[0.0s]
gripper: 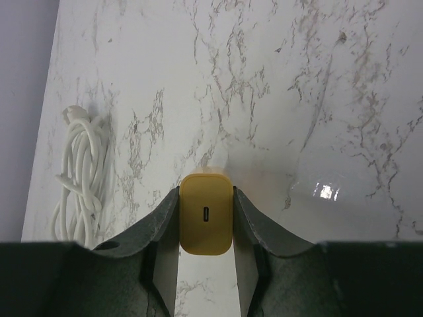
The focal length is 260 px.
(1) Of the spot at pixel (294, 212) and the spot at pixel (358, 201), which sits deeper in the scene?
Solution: the spot at pixel (294, 212)
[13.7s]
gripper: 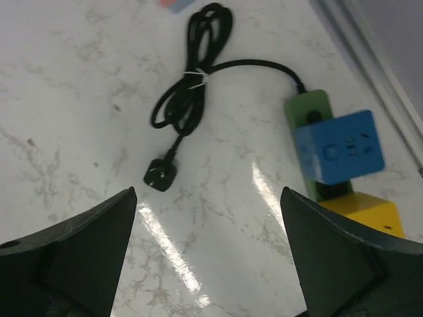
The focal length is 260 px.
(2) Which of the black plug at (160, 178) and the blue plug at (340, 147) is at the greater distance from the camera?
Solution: the black plug
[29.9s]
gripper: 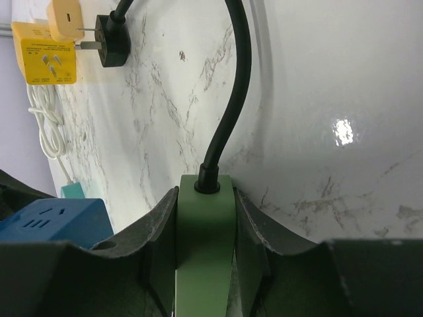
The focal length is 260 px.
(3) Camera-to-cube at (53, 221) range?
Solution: approx. 160 mm
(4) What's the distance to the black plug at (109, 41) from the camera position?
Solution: approx. 212 mm
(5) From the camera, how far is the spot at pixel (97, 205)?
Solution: approx. 184 mm
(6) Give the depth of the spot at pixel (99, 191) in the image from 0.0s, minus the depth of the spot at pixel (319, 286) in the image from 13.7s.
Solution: 217 mm
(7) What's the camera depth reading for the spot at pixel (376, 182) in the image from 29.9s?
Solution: approx. 96 mm
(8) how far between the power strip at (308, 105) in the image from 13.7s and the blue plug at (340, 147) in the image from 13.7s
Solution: approx. 78 mm
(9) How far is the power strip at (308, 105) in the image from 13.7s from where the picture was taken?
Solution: approx. 297 mm
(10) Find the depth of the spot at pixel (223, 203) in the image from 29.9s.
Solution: approx. 123 mm
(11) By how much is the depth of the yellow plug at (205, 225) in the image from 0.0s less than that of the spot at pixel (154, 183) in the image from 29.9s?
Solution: 109 mm
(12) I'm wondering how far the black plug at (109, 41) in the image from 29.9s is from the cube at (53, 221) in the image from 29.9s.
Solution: approx. 147 mm
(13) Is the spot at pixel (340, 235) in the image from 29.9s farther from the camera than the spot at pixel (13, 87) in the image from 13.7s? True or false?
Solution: false
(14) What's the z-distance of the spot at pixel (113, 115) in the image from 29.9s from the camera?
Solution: approx. 283 mm
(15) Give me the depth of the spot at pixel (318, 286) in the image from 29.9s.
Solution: approx. 41 mm
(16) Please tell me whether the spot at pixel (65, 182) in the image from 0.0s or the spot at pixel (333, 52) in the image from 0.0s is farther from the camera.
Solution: the spot at pixel (65, 182) in the image from 0.0s
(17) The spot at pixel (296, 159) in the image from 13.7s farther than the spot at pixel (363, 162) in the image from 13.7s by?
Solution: approx. 92 mm
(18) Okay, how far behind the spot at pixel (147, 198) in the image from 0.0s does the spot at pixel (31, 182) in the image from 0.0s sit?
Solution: approx. 319 mm
